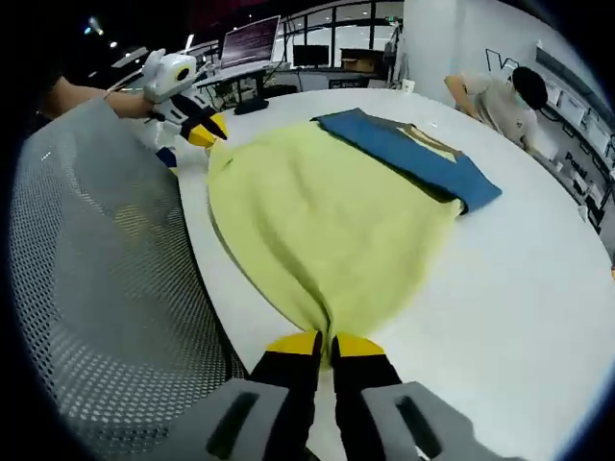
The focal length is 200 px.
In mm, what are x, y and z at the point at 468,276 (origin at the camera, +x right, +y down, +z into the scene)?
(134, 32, 142)

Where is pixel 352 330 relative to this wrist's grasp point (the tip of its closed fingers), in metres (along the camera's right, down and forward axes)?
(0.011, 0.003, -0.008)

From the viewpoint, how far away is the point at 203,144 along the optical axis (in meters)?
0.24

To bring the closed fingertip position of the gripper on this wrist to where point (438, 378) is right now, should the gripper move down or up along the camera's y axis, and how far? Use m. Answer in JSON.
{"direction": "down", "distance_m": 0.037}

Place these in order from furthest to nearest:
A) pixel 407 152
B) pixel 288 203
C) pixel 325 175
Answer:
pixel 407 152, pixel 325 175, pixel 288 203

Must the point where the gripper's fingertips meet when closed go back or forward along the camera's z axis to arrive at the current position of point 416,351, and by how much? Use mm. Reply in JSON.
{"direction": "back", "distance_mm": 20}

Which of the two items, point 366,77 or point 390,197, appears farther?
point 366,77

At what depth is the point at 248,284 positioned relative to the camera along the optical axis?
143mm

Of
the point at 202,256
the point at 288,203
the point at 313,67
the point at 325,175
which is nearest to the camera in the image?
the point at 202,256

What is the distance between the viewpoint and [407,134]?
12.97 inches

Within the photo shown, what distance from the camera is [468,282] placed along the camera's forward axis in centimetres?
13.8

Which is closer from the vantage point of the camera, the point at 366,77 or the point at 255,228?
the point at 255,228

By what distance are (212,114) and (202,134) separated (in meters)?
0.05

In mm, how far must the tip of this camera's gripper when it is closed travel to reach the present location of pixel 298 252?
63

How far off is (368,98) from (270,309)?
731 millimetres

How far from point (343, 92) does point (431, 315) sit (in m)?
0.81

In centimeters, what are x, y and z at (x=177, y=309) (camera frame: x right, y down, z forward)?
(-10.5, 5.2, 12.0)

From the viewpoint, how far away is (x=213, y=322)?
12.8 cm

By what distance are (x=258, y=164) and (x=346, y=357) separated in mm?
246

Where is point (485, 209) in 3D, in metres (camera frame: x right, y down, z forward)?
(0.225, -0.041, 0.200)

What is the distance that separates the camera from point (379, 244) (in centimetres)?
16.3

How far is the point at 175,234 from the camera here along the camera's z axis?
0.18 m

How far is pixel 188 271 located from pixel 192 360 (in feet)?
0.28

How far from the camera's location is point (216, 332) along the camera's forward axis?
4.82 inches

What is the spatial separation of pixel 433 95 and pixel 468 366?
2733mm

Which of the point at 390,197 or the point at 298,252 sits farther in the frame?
the point at 390,197

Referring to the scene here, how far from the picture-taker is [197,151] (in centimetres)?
31.5
